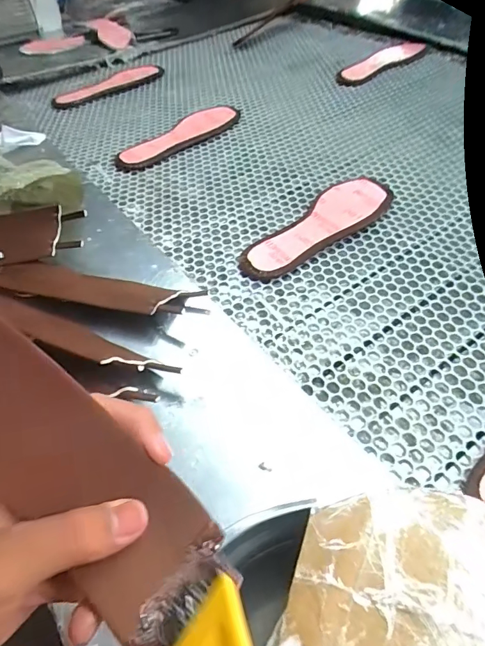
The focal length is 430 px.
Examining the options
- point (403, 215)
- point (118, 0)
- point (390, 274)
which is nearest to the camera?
point (390, 274)

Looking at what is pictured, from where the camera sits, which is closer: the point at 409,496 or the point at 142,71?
the point at 409,496

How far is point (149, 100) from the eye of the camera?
0.93m

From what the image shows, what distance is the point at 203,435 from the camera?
36.2cm

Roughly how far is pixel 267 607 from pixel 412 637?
7.9 centimetres

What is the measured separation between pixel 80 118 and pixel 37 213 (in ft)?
1.58

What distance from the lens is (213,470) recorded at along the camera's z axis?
33.9 centimetres

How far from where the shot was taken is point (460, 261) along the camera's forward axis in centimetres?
51.5

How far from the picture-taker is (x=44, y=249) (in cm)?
49.0

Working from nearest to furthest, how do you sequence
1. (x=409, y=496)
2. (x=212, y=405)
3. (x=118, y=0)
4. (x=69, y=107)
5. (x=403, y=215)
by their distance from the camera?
1. (x=409, y=496)
2. (x=212, y=405)
3. (x=403, y=215)
4. (x=69, y=107)
5. (x=118, y=0)

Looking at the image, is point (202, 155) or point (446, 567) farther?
point (202, 155)

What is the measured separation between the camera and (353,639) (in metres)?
0.21

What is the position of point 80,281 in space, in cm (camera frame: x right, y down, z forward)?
(-18.2, -4.7, 48.2)

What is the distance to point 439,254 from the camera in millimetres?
525

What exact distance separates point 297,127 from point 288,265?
1.278 ft

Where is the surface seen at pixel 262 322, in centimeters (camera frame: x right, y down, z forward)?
(2.2, -0.1, 47.0)

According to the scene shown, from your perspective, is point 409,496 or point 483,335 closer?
point 409,496

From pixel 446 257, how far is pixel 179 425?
37.7 cm

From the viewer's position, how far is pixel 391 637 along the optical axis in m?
0.21

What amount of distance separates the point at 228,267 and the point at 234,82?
0.66 meters

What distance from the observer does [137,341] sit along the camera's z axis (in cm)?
43.0

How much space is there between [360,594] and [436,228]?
0.47 metres

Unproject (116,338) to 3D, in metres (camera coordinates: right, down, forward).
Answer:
(-0.126, 0.016, 0.428)
